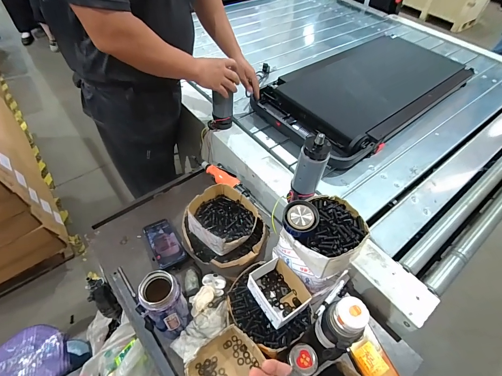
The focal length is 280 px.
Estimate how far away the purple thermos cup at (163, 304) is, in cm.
57.6
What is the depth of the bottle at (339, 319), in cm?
53.5
